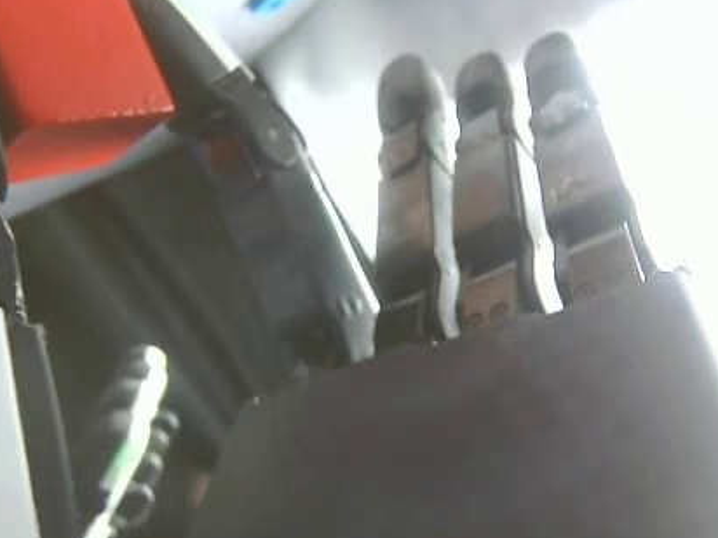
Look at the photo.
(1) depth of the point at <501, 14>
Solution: Around 14.0 in.
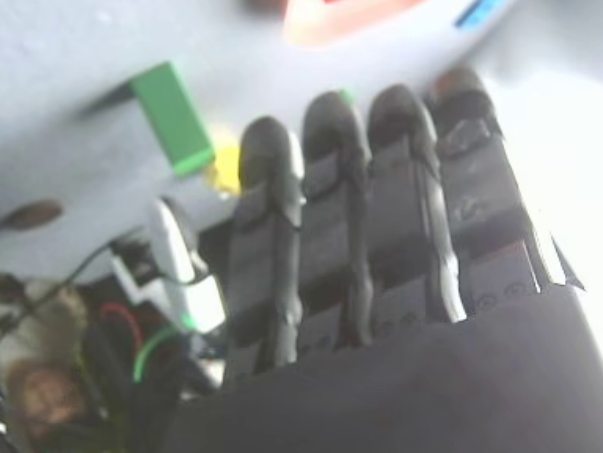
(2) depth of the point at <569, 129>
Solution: Around 22.4 in.
